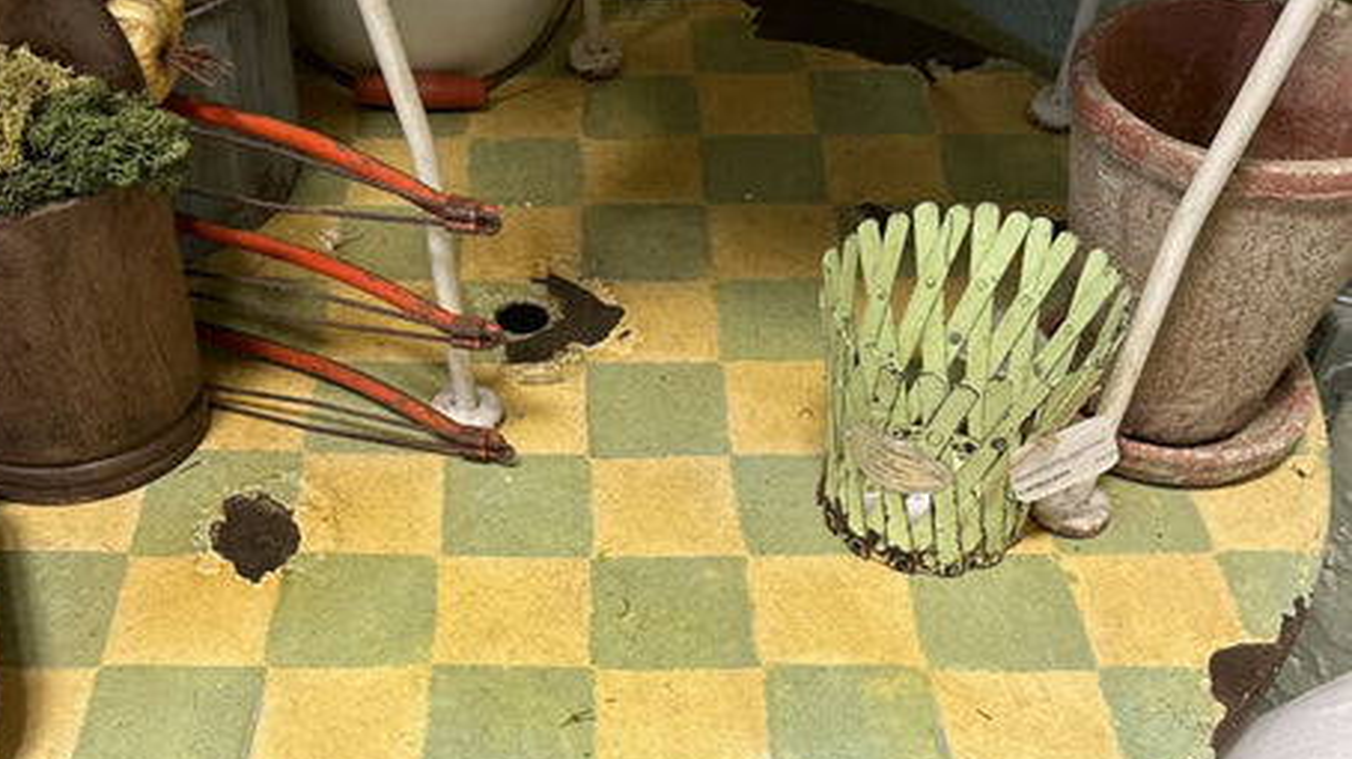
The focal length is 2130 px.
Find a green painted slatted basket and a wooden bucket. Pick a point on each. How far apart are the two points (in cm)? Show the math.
Green painted slatted basket: at (954, 376), depth ≈ 108.5 cm
Wooden bucket: at (43, 340), depth ≈ 104.9 cm
Offset in the image plane ≈ 45.6 cm
Depth offset = 108.5 - 104.9 = 3.6 cm
Total distance = √(offset in the image plane² + depth offset²) = √(45.6² + 3.6²) = 45.7 cm
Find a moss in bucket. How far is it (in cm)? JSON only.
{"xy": [7, 144], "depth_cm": 99.3}
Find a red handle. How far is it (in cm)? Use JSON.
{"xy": [343, 162], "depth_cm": 109.8}
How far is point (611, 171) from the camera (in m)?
1.38
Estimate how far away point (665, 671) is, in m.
1.08
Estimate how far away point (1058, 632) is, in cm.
109.2
